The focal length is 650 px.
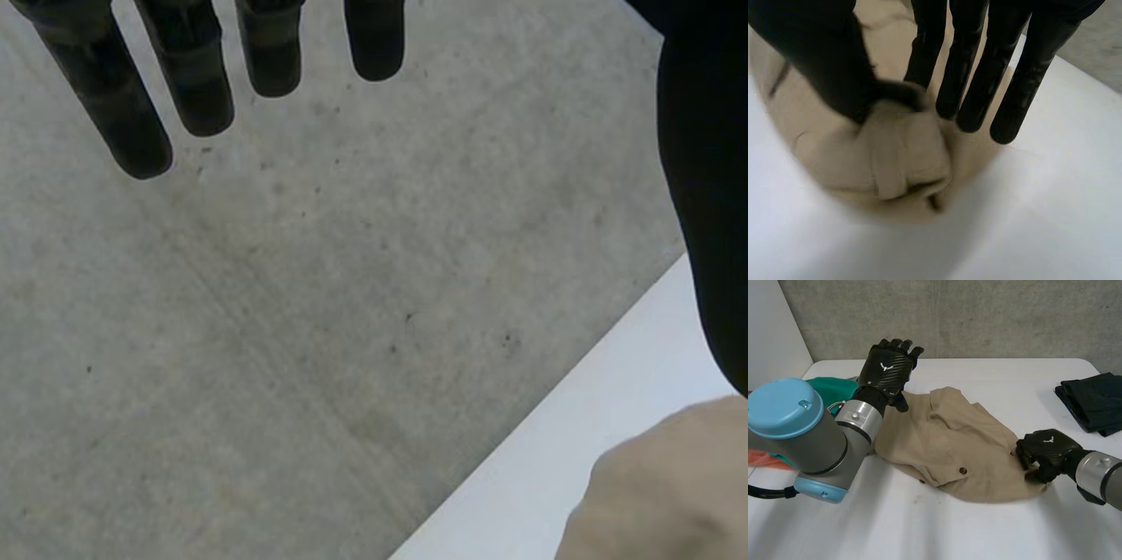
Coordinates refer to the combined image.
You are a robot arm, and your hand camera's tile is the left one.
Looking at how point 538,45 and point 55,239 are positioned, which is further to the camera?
point 538,45

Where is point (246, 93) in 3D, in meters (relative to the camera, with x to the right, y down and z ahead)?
(-0.131, -0.191, 0.676)

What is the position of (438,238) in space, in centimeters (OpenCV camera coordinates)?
(7.1, -4.5, 70.9)

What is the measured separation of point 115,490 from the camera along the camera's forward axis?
55.8 centimetres

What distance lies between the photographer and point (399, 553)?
60.9 cm

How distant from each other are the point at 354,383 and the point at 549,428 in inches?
7.78

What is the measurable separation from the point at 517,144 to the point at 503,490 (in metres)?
0.408

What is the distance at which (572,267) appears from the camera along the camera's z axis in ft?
2.483

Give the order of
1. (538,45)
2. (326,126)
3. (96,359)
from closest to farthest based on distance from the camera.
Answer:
(96,359), (326,126), (538,45)

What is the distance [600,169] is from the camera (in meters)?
0.802

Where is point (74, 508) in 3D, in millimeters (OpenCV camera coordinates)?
(-255, 196, 545)

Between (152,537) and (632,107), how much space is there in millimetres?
754

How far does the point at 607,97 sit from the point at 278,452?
603mm

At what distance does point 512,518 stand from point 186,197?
421 mm

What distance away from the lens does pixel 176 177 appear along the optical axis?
2.085 ft

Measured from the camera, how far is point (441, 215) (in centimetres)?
71.7

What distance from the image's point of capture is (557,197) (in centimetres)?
77.1

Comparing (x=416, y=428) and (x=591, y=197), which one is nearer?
(x=416, y=428)

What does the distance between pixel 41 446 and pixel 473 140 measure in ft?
1.775

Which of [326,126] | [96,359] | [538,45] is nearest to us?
[96,359]

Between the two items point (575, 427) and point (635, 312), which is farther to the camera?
point (635, 312)

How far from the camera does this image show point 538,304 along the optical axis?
0.731 metres

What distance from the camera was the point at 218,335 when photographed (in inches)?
24.18
